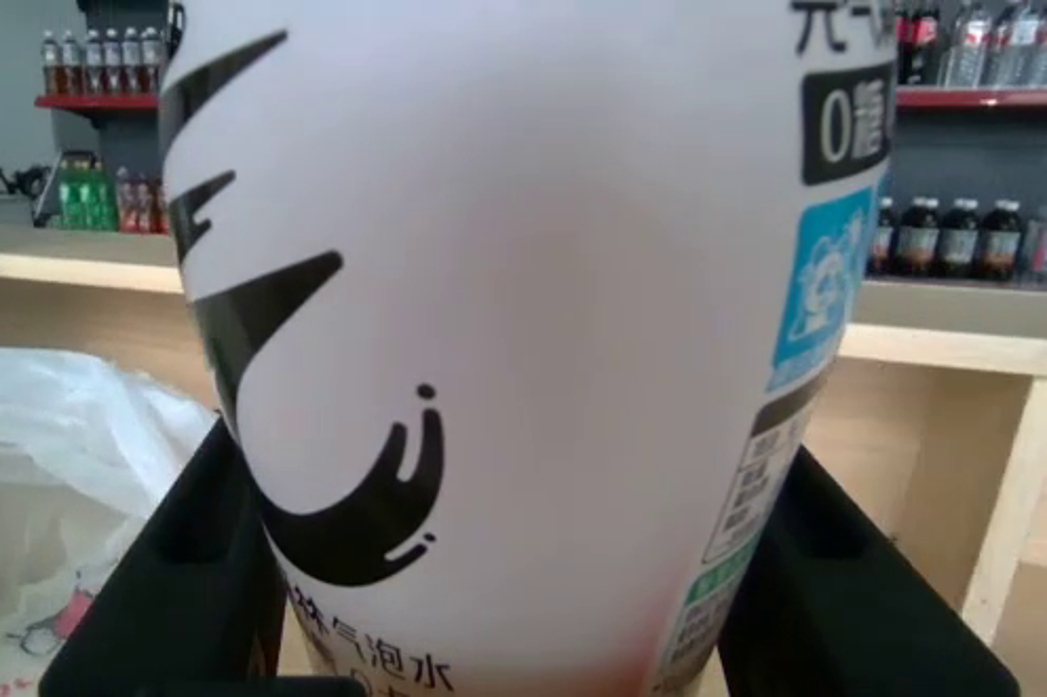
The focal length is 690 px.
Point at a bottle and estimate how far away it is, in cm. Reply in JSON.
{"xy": [526, 362], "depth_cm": 5.5}
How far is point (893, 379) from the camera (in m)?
0.412
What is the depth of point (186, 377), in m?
0.583
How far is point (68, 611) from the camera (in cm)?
36.9
